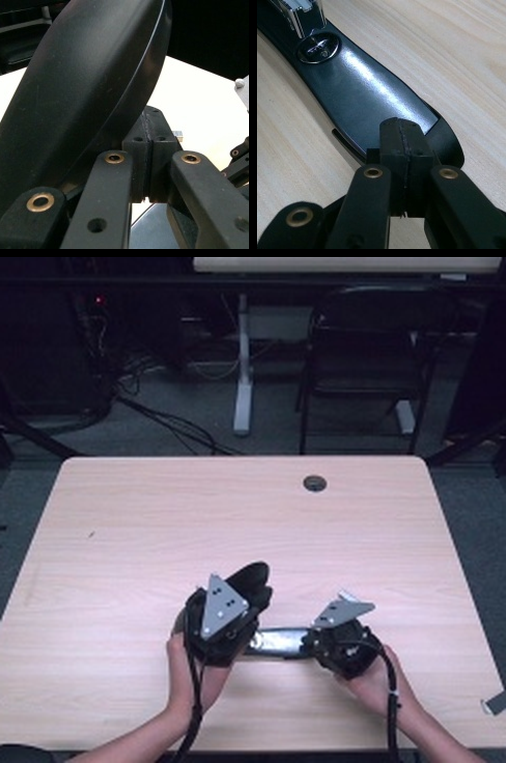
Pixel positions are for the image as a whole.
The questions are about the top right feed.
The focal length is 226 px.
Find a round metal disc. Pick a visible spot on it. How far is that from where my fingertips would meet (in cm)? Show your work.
Where the fingertips would meet: at (395, 137), depth ≈ 11.2 cm
Round metal disc: at (318, 48), depth ≈ 13.8 cm
Forward = object depth - fingertip depth = 13.8 - 11.2 = 2.6 cm
Right of the fingertips ≈ -4.5 cm
Down from the fingertips ≈ -5.3 cm
Straight-line distance = √(forward² + right² + down²) = √(2.6² + (-4.5)² + (-5.3)²) = 7.4 cm
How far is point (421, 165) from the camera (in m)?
0.07
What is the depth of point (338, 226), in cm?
4.9
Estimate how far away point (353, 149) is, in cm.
11.8
